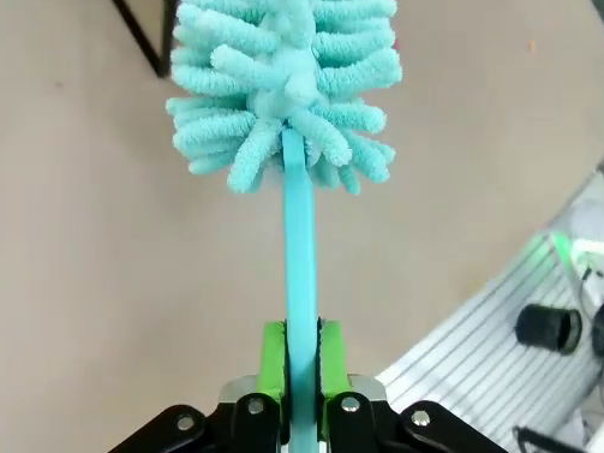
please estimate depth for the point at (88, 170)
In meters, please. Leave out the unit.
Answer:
0.372
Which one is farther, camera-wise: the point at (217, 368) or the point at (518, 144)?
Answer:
point at (518, 144)
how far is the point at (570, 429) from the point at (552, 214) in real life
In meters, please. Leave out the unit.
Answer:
0.535
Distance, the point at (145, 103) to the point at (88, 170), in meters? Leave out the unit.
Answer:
0.084
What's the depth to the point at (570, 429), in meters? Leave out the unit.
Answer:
0.743
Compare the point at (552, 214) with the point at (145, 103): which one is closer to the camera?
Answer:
point at (145, 103)
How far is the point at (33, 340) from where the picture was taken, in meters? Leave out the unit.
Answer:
0.350
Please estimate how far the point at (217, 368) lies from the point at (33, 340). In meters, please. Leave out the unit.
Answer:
0.185
